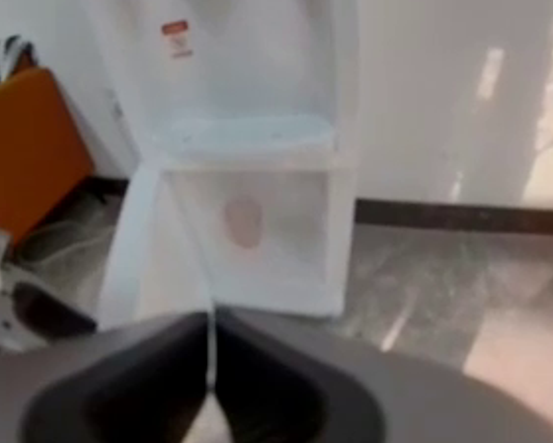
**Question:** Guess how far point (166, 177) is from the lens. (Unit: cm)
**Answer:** 44.0 centimetres

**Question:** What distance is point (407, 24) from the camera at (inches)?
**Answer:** 17.6 inches

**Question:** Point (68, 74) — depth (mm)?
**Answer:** 641 millimetres

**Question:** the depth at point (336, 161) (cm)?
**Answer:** 35.1 centimetres

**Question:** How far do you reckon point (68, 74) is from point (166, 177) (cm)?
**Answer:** 57.5 centimetres

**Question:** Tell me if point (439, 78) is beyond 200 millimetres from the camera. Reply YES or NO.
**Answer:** YES

